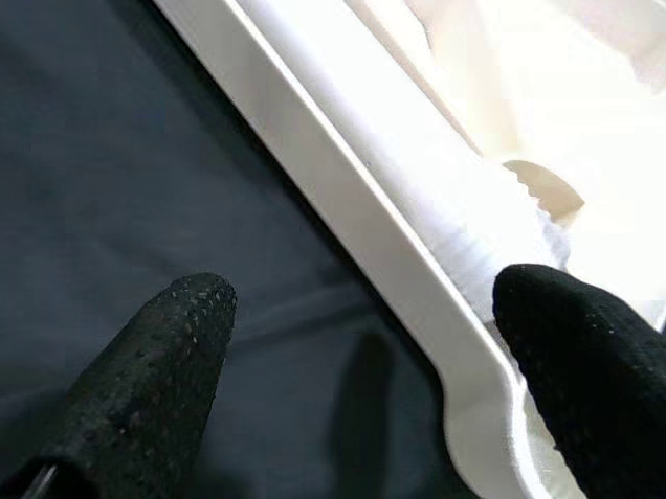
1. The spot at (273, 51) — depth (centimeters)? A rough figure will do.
12 centimeters
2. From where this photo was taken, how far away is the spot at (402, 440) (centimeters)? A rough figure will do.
14 centimeters
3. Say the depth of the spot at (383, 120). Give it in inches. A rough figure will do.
5 inches
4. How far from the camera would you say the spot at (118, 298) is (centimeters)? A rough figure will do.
12 centimeters
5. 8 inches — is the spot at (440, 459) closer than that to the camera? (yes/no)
yes
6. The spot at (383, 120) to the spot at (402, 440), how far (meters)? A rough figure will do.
0.10 meters
